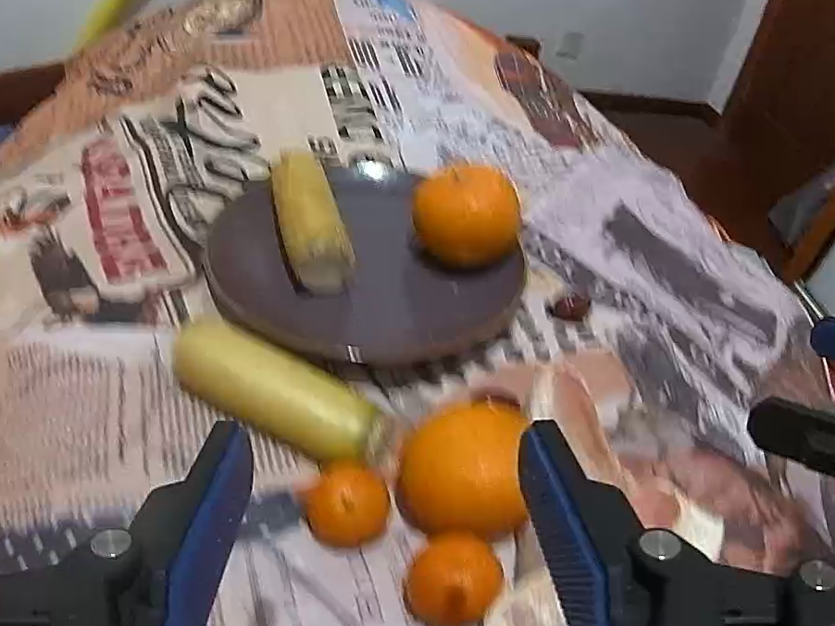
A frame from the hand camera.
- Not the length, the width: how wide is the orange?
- 0.066 m.
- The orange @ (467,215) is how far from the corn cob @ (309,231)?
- 0.092 m.
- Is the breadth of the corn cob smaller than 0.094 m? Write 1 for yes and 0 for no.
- 1
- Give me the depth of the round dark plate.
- 0.326 m.
